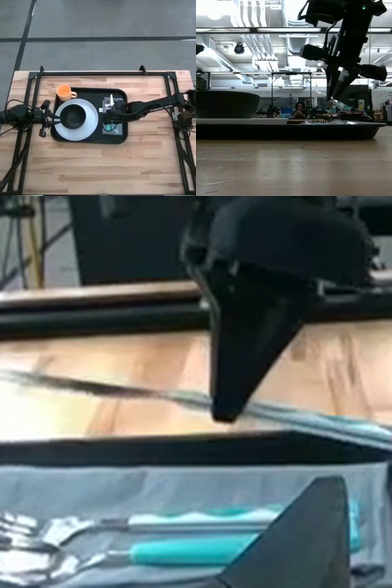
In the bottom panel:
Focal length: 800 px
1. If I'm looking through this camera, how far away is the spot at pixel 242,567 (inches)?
3.2 inches from the camera.
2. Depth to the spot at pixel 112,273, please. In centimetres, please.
Depth: 132.7 centimetres.
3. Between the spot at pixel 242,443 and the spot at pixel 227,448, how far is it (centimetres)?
I get 0.9 centimetres.
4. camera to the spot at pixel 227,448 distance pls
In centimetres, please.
48.8 centimetres from the camera.
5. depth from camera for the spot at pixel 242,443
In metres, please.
I'd estimate 0.488 metres.
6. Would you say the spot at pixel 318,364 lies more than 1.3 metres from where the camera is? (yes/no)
No.
